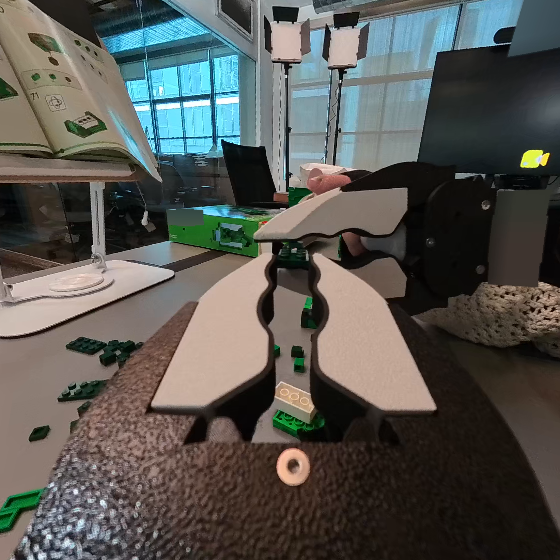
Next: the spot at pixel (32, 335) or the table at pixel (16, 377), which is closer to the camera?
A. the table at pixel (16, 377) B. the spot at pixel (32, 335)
A.
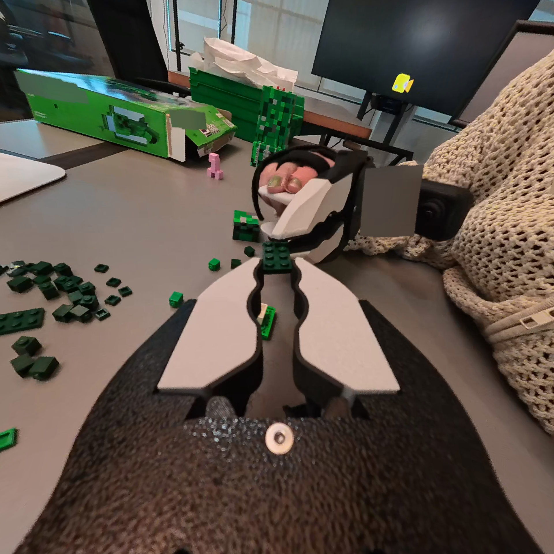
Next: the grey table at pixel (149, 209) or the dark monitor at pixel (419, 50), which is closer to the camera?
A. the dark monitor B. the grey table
B.
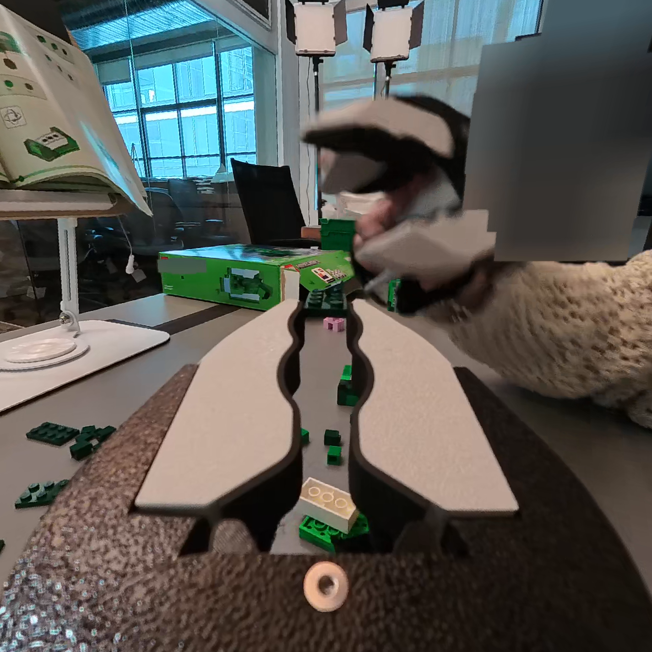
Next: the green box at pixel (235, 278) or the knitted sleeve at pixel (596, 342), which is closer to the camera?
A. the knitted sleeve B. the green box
A.
